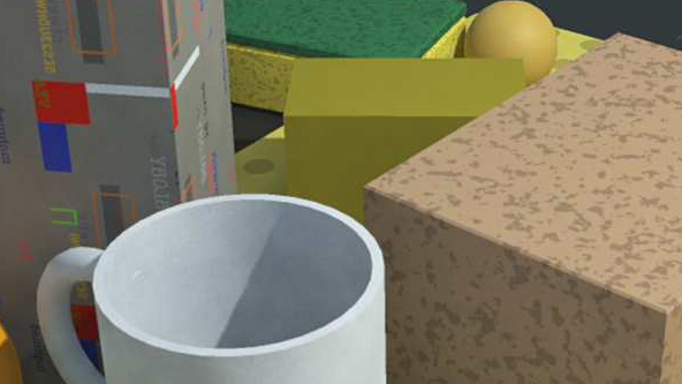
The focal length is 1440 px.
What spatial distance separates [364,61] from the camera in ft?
1.905

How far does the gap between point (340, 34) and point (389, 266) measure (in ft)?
0.685

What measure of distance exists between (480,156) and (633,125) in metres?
0.055

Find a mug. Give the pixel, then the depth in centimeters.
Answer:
(230, 302), 43.7 centimeters

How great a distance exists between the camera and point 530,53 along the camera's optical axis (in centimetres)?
64.1

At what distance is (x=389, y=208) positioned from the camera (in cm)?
44.3

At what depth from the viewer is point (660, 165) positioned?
0.452 metres

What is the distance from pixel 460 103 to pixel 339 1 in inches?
5.65

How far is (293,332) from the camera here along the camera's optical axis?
1.446 ft

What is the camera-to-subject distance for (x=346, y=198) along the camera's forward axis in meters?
0.559

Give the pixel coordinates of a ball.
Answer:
[514, 37]

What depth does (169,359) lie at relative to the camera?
35.8 centimetres

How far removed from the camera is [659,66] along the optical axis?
513 mm

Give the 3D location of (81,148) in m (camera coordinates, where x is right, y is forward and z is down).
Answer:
(-0.077, 0.428, -0.013)

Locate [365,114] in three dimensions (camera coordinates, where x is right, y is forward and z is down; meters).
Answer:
(0.009, 0.541, -0.029)
